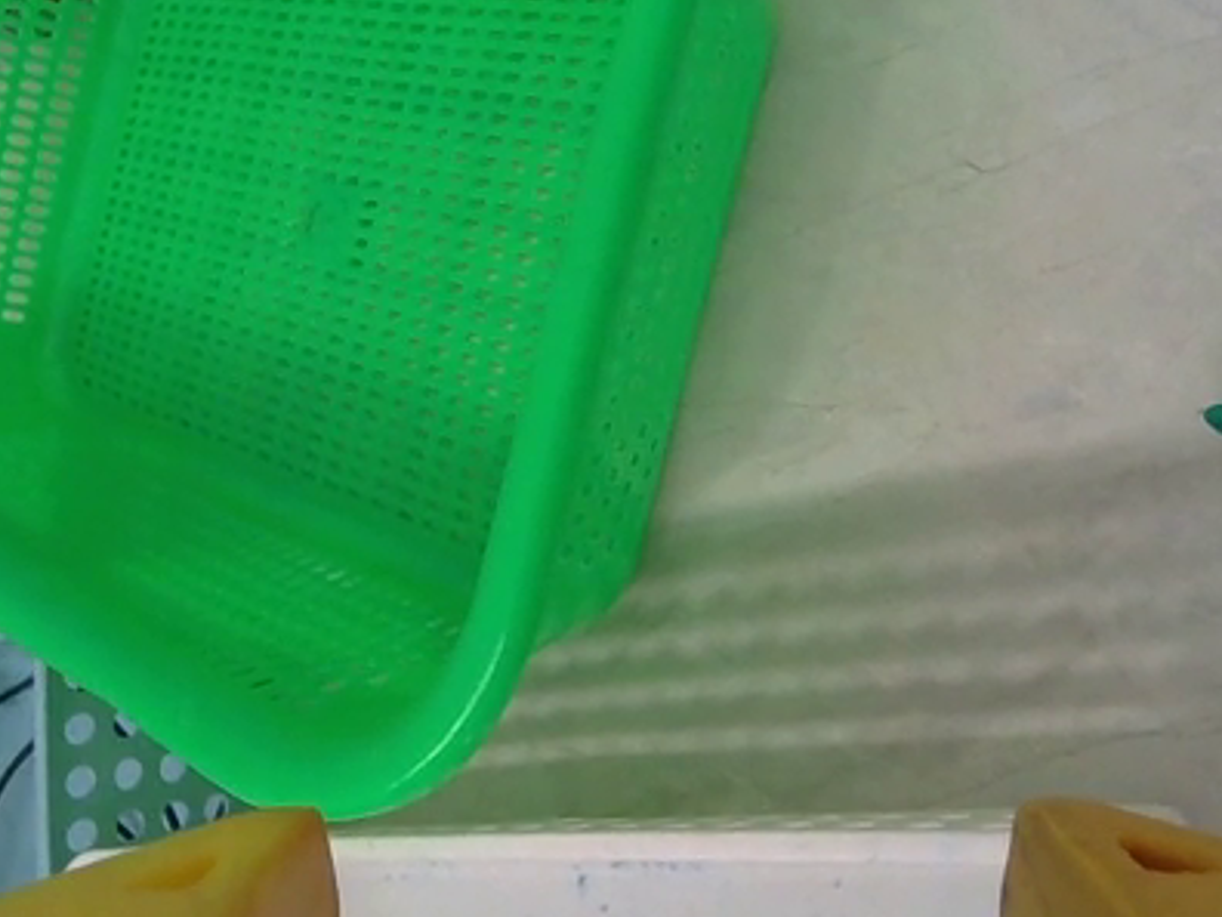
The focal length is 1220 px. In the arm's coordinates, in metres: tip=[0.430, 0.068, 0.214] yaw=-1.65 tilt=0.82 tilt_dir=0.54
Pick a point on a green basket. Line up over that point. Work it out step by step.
Green basket: pixel (279, 94)
Where the gripper would land: (1154, 711)
Error right in the image: about -0.275 m
Error up in the image: about 0.210 m
Image right, in the arm's axes = (cos(yaw), sin(yaw)) = (cos(-1.65), sin(-1.65)) = (-0.079, -0.997)
Image up, in the arm's axes = (-sin(yaw), cos(yaw)) = (0.997, -0.079)
Move = error right * image right + error up * image up = -0.275 * (-0.079, -0.997) + 0.210 * (0.997, -0.079) = (0.231, 0.258) m
New position = tip + move = (0.430, 0.068) + (0.231, 0.258) = (0.661, 0.326) m
Distance to move = sqrt(0.231^2 + 0.258^2) = 0.346 m
Already lined up (within 0.02 m)? 0.346 >= 0.02, so no
